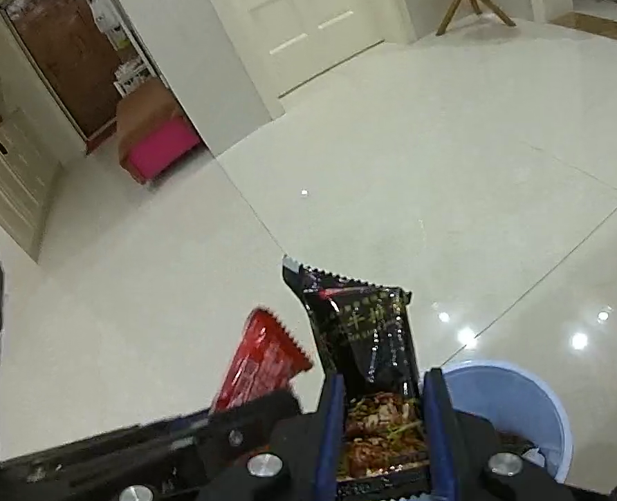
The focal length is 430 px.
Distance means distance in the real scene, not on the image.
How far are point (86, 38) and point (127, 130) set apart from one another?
96.19 inches

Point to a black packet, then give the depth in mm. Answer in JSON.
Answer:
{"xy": [376, 361], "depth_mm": 128}

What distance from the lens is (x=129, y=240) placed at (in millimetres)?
1847

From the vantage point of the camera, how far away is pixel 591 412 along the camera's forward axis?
1.998ft

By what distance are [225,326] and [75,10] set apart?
12.698 ft

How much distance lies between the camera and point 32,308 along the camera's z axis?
194.9 centimetres

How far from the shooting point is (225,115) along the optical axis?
1.97 meters

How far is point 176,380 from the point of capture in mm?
1117

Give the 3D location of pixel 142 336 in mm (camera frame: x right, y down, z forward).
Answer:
(-557, 271, 1321)

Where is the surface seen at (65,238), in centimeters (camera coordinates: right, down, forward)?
(-152.6, -9.4, 234.9)

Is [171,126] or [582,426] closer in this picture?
[582,426]

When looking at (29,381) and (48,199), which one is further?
(48,199)

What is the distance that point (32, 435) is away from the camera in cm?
126.0

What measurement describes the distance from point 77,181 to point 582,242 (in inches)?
136.87

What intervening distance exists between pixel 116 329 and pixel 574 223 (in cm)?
148.9

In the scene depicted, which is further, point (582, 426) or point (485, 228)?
point (485, 228)

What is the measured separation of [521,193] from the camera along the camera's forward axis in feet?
3.43

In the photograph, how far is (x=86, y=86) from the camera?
145.44 inches
